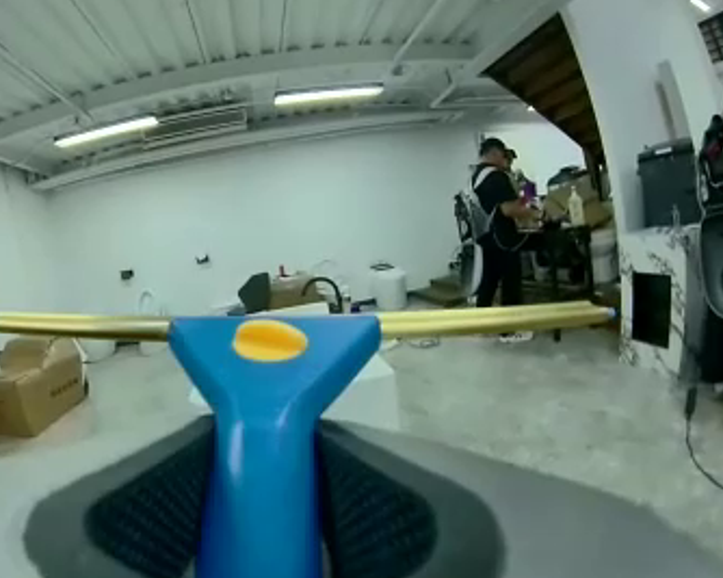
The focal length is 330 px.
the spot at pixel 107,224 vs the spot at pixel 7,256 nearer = spot at pixel 7,256
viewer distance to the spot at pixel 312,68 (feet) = 8.5
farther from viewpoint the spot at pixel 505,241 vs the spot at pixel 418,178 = spot at pixel 418,178
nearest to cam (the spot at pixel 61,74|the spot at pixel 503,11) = spot at pixel 61,74
